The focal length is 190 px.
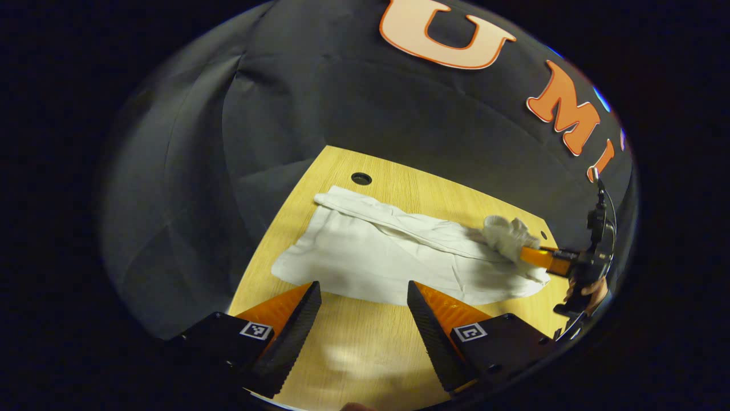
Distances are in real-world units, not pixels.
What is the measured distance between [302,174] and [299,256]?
1.277 feet

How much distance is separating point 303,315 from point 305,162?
56.7 cm

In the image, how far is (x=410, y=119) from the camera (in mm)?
448

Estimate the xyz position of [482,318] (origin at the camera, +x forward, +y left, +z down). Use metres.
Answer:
(0.071, -0.070, 0.073)

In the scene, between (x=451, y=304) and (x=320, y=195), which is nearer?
(x=451, y=304)

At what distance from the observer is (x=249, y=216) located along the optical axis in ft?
1.773

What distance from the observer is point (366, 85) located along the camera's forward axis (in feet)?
1.240

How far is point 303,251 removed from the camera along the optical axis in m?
0.297

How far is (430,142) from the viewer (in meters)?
0.504

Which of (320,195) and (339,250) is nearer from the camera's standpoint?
(339,250)

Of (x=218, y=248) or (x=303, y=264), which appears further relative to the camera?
(x=218, y=248)

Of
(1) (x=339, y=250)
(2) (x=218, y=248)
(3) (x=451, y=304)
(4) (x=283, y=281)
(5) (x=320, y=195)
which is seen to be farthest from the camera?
(2) (x=218, y=248)

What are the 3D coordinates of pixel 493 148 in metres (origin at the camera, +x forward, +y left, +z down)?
(0.448, -0.413, -0.222)

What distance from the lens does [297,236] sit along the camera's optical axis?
0.323 metres

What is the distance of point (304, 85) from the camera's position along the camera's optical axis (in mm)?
365

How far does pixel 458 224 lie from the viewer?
17.80 inches

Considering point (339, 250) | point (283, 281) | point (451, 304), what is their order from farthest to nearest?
1. point (339, 250)
2. point (283, 281)
3. point (451, 304)

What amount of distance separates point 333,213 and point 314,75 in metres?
0.420

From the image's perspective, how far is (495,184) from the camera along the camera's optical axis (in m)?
0.579

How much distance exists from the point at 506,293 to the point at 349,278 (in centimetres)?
37.4

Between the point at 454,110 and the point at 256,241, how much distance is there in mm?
841

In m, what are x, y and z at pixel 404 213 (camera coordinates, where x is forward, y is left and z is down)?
(0.426, -0.095, 0.011)

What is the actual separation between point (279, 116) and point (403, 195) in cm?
43.9
